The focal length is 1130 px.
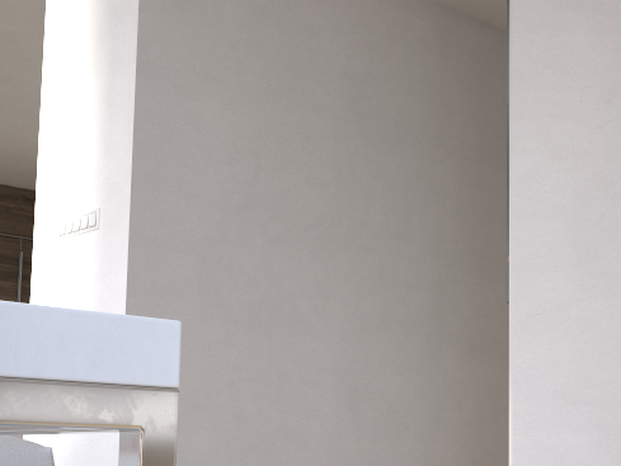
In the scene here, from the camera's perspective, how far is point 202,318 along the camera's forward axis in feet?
13.8

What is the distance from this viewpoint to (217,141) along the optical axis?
4364 mm

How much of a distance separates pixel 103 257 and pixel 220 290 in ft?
1.44

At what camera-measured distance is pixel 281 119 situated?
15.0ft

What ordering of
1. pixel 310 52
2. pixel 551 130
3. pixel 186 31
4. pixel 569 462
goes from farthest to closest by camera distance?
1. pixel 310 52
2. pixel 186 31
3. pixel 551 130
4. pixel 569 462

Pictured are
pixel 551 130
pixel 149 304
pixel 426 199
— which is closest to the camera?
pixel 551 130

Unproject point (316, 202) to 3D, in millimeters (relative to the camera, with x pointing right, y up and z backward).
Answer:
(28, 122, -4631)

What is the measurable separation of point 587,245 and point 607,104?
45 cm

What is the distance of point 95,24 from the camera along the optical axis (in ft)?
14.7

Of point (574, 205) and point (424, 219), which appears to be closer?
point (574, 205)

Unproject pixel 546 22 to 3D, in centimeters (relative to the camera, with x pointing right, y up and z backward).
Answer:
(75, 67, -358)

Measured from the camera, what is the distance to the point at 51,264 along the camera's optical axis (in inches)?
177

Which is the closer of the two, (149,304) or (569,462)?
(569,462)

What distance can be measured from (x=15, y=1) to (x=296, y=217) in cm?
189

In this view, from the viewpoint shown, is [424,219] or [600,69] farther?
[424,219]

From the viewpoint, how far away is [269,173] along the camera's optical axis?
4499 mm

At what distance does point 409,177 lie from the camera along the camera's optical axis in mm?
4995

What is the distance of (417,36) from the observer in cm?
515

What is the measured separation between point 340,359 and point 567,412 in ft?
4.68

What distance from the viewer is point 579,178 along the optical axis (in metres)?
3.46

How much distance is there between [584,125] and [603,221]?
1.02 feet

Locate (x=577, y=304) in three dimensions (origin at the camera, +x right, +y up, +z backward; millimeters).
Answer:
(814, -215, -3385)

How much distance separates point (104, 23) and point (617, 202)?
210cm
